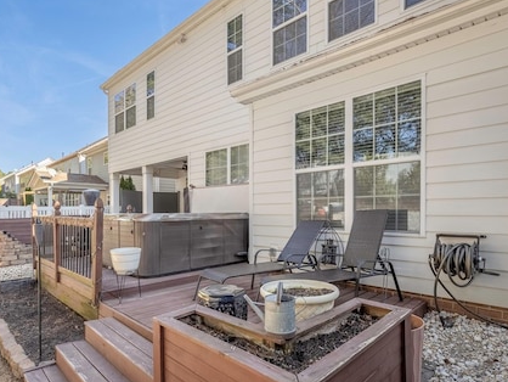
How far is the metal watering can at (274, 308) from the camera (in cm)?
160.8
